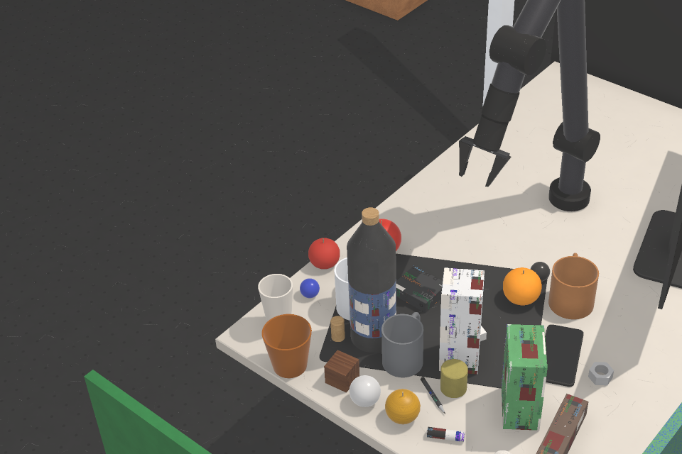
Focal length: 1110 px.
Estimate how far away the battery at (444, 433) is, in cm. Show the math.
Actual size ≈ 6.4 cm
Edges: (427, 431), (463, 436)
Size in the image = sqrt((463 - 427)^2 + (436 - 431)^2) = 36 px
Distance from the camera = focal length * actual size / size in the image = 1110 * 6.4 / 36 = 197.3 cm
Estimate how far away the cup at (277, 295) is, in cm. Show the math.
Actual size ≈ 8.0 cm
Edges: (272, 274), (282, 314)
Size in the image = sqrt((282 - 272)^2 + (314 - 274)^2) = 41 px
Distance from the camera = focal length * actual size / size in the image = 1110 * 8.0 / 41 = 216.6 cm
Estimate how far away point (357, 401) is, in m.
1.980
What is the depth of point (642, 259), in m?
2.259
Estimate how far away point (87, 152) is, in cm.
383.5
